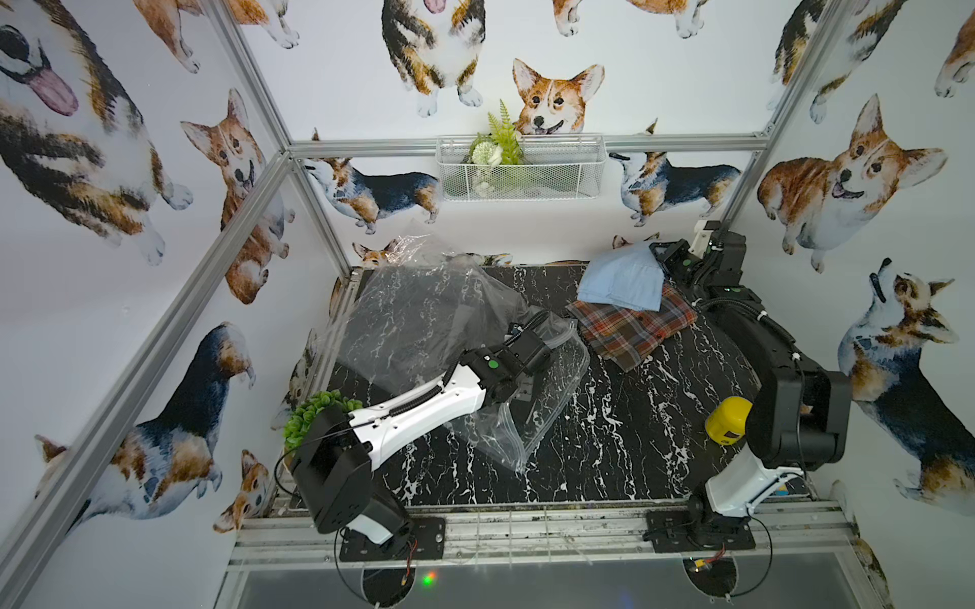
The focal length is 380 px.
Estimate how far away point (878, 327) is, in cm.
70.2
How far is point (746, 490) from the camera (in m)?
0.57
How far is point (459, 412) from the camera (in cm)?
53.8
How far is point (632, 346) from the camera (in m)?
1.02
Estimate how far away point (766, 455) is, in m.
0.49
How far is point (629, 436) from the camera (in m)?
0.89
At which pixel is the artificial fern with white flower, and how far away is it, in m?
(494, 154), 0.829 m
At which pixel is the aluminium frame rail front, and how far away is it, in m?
(818, 530), 0.777 m
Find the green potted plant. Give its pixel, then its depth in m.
(332, 400), 0.759 m
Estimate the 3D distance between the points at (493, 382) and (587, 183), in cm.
64.0
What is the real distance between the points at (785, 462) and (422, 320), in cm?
88.6
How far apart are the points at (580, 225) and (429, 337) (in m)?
0.56
